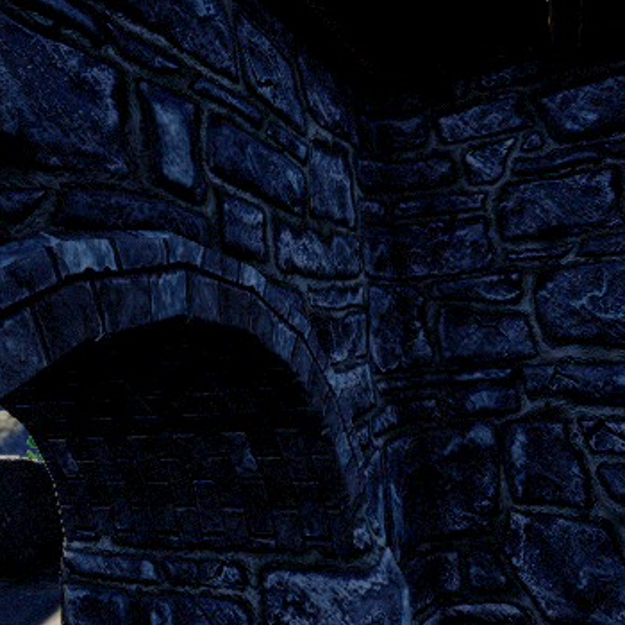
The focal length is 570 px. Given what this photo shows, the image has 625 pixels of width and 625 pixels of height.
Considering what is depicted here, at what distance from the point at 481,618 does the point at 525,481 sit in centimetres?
109

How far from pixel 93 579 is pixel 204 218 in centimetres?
286

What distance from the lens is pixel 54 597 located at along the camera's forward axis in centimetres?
473

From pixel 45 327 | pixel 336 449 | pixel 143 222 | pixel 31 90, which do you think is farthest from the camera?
pixel 336 449

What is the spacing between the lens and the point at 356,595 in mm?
3245

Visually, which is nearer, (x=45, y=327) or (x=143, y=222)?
(x=45, y=327)

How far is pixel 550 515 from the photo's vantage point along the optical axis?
435cm

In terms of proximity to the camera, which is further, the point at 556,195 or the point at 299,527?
the point at 556,195

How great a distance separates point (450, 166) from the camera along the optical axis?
4.50m

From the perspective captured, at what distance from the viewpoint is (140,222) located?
6.46 ft

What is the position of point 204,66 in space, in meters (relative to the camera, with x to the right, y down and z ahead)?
(-0.48, -1.10, 2.43)

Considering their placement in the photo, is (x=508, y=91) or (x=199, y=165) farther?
(x=508, y=91)

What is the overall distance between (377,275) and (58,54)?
3.06 meters

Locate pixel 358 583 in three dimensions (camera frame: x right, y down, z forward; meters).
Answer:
(0.24, 1.41, 3.25)

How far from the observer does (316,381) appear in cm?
297

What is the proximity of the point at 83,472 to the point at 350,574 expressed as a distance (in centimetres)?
186

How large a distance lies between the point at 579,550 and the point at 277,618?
224cm

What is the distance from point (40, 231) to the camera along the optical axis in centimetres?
159

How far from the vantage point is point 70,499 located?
402 centimetres

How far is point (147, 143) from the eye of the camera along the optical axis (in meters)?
2.03

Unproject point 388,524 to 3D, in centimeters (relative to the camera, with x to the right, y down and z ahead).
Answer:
(51, 138, 404)

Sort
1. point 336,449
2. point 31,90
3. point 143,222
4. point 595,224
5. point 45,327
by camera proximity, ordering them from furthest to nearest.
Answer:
point 595,224
point 336,449
point 143,222
point 31,90
point 45,327

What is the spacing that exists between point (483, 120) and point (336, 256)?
1.81m
